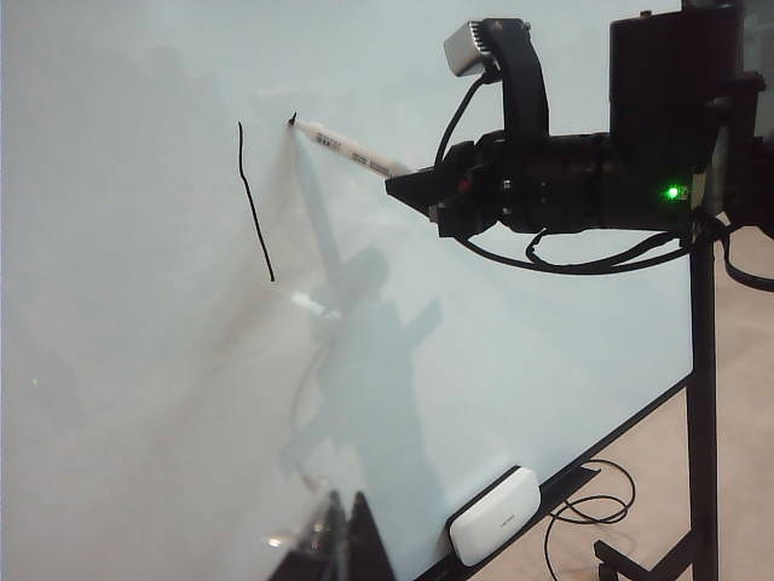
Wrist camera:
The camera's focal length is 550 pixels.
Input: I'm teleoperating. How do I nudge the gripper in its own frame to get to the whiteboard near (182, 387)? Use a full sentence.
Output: Move 165 mm to the left, 199 mm down and 279 mm forward.
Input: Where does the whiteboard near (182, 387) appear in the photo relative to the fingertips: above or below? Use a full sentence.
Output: In the photo, the whiteboard near (182, 387) is above the fingertips.
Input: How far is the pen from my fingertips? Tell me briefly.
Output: Looks like 412 mm.
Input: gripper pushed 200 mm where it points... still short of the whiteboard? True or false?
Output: True.
